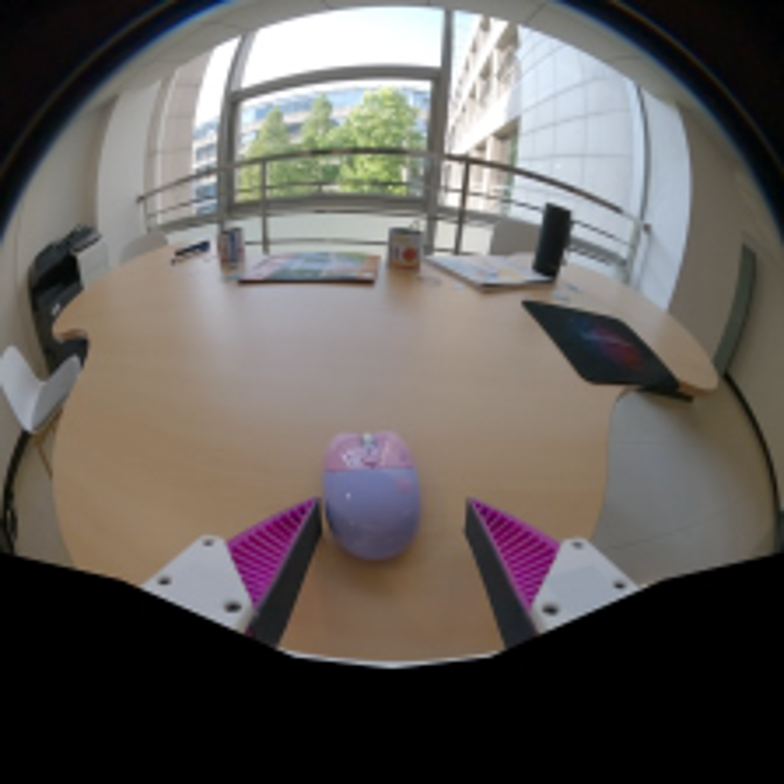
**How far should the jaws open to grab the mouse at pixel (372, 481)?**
5.4 centimeters

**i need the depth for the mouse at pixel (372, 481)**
17.7 centimeters

